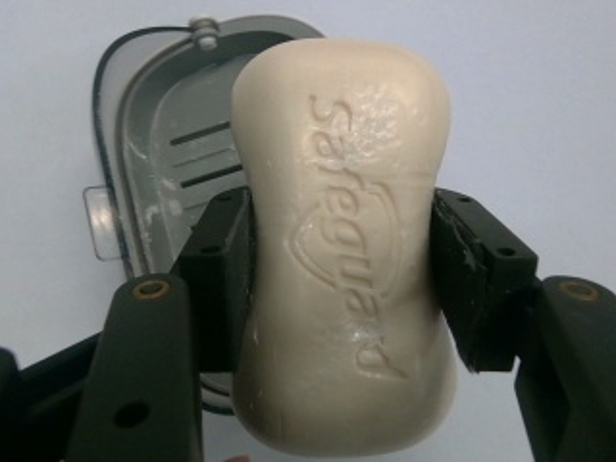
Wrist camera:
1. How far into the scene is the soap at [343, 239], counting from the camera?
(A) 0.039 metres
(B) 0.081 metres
B
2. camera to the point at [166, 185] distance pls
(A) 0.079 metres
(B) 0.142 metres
B
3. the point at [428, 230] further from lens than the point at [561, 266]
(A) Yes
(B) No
B
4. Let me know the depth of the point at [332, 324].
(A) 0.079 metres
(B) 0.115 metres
A
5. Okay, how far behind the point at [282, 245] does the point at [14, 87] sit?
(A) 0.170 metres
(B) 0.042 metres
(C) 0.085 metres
C
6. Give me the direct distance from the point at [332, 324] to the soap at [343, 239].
0.016 metres.
